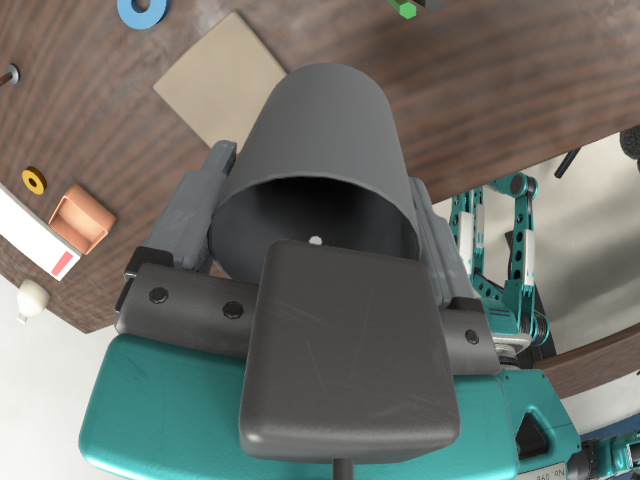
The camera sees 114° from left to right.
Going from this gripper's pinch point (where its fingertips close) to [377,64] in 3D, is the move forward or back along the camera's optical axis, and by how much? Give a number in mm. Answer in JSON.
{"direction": "forward", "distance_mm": 120}

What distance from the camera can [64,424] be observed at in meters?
1.286

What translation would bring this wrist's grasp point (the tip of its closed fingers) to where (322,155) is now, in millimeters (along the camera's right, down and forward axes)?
(2, 4, -62)

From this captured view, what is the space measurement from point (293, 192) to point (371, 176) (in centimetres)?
10.7

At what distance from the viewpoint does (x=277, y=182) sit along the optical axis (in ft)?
0.624

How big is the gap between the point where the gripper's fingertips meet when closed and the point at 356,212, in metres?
0.038

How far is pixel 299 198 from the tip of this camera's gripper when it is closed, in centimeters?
4.1

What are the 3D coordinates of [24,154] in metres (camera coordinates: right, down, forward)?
(-0.503, -0.146, 0.367)

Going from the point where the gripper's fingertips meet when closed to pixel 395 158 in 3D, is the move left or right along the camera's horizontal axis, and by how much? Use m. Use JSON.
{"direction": "right", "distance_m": 0.030}

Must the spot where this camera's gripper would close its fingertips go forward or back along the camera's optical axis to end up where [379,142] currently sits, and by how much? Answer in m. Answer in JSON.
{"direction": "back", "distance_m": 0.043}

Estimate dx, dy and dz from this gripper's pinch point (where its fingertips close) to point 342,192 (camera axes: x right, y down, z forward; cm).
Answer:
(1.5, -0.1, 4.5)

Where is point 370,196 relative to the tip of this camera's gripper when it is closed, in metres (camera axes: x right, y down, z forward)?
(0.030, 0.004, 0.028)

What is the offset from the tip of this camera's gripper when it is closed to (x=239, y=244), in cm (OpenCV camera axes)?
(-3.5, 3.1, -1.3)

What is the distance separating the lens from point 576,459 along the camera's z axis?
14.32 inches

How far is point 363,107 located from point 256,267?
0.087 meters

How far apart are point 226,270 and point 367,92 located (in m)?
0.105

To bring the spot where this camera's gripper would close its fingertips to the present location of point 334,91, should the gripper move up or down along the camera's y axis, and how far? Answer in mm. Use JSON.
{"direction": "up", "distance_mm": 36}

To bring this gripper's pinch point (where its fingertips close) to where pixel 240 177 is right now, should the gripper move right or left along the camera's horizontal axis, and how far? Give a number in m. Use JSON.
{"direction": "left", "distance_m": 0.024}

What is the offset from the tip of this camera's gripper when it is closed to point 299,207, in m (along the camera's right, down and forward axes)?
(-0.011, 0.010, 0.034)

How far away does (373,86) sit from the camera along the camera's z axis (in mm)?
157
